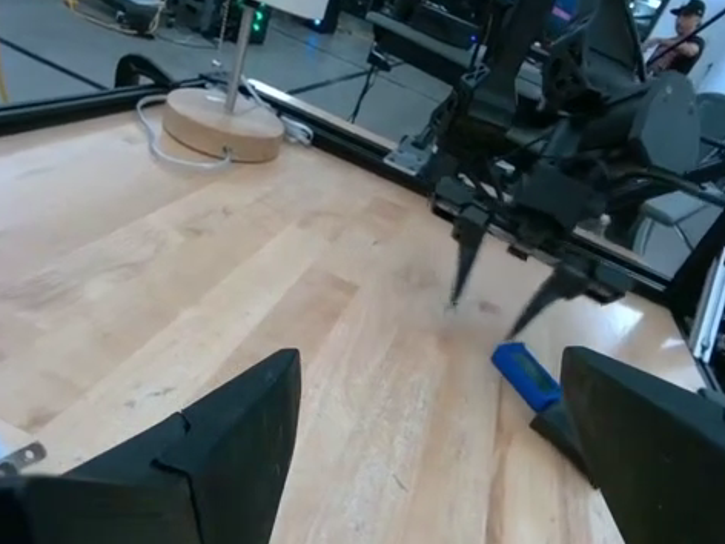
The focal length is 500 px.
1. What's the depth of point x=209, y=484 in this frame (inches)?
2.6 inches
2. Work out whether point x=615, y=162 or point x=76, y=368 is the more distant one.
point x=615, y=162
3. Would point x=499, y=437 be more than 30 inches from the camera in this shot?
no
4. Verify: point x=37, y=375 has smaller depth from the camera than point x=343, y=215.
yes
